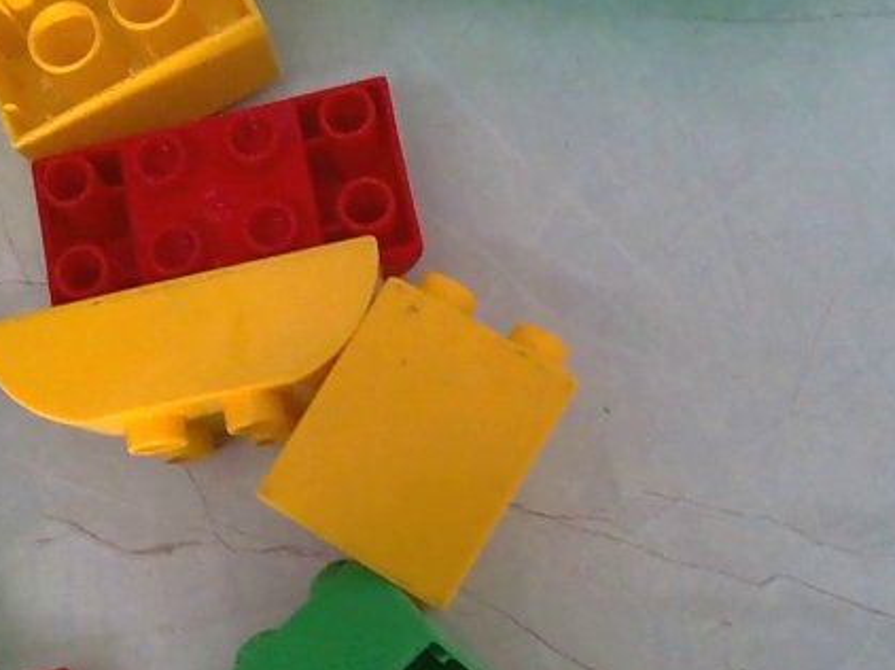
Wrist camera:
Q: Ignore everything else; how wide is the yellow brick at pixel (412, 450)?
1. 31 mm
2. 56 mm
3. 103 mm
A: 1
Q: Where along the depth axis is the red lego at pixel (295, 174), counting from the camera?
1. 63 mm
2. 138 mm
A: 2
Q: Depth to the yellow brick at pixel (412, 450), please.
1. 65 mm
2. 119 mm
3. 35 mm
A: 2
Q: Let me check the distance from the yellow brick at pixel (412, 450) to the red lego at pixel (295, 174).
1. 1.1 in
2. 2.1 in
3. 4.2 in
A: 2
